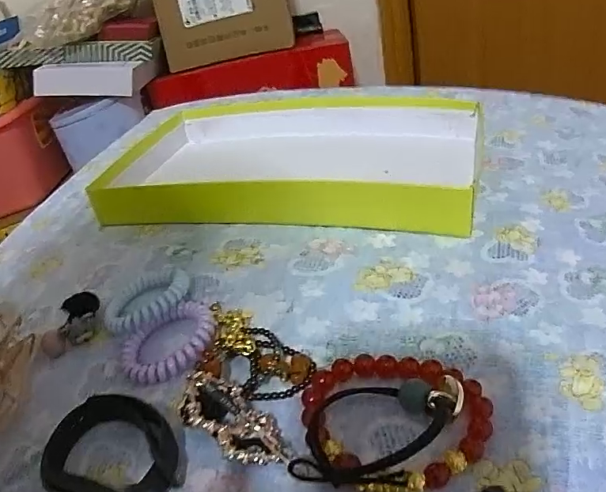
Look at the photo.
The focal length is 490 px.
- the point at (464, 297) depth (millimeters): 231
- depth at the point at (415, 217) (millimeters): 275
- depth order the point at (467, 191) vs the point at (483, 35) - farther: point at (483, 35)
- shallower of the point at (339, 420) and the point at (349, 318): point at (339, 420)
- the point at (541, 116) z-depth (millimeters): 419
